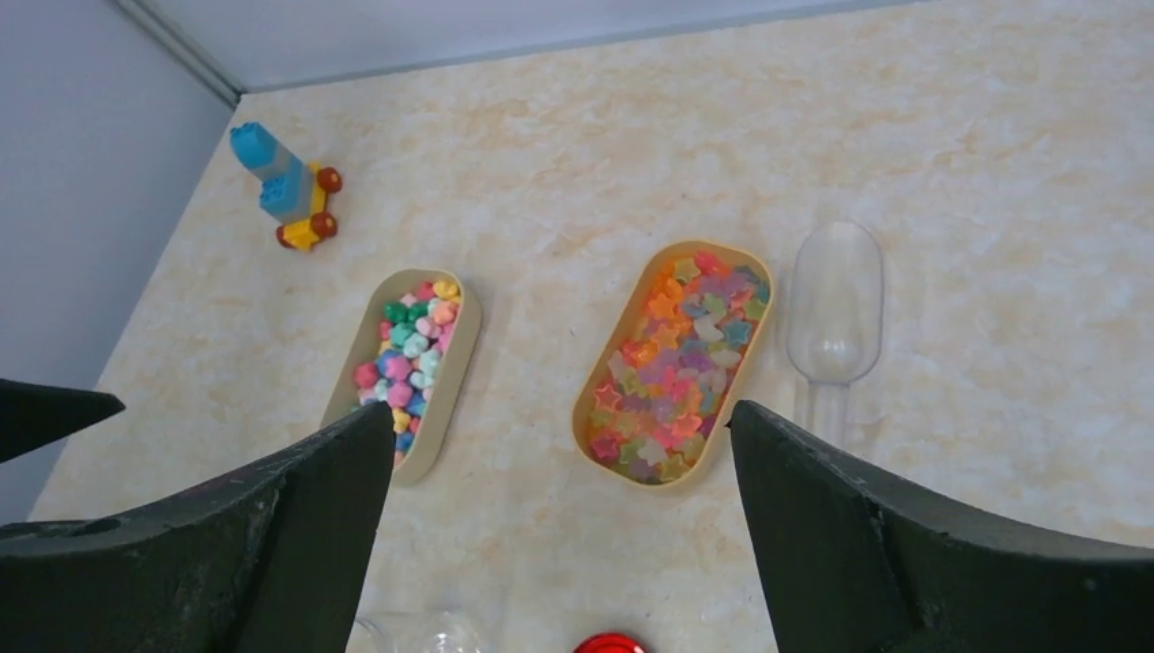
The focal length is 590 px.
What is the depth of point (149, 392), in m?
0.646
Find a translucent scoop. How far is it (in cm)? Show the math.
Pixel: (838, 285)
Edge pixels: (790, 330), (879, 336)
Size in the image = sqrt((879 - 790)^2 + (336 - 330)^2) = 89 px
Physical size ≈ 6.2 cm
Distance from the camera = focal length * physical size / size in the image = 590 * 6.2 / 89 = 41.1 cm
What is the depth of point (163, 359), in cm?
66.0
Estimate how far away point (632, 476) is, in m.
0.412
